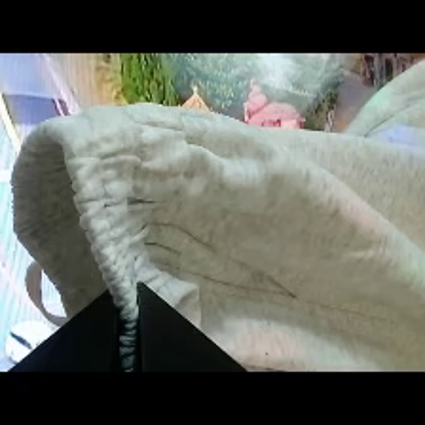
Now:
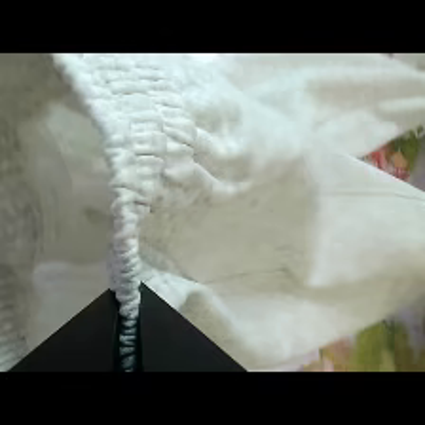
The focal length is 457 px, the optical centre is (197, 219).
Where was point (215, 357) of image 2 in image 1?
on the gripper
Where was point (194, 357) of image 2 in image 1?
on the gripper
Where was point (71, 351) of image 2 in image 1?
on the gripper
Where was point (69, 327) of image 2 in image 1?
on the gripper
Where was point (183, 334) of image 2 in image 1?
on the gripper
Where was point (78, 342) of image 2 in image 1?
on the gripper
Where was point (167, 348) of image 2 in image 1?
on the gripper
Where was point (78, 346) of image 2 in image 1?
on the gripper
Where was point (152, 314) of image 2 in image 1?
on the gripper
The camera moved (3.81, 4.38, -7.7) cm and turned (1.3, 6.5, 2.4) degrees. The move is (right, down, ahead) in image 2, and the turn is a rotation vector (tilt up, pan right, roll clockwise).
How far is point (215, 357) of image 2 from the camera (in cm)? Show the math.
Same point in image 1: it moves with the camera, so can't triangulate
Depth by eye ~ 10.6 cm
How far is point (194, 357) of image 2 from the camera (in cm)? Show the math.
Same point in image 1: it moves with the camera, so can't triangulate
Depth by eye ~ 10.5 cm
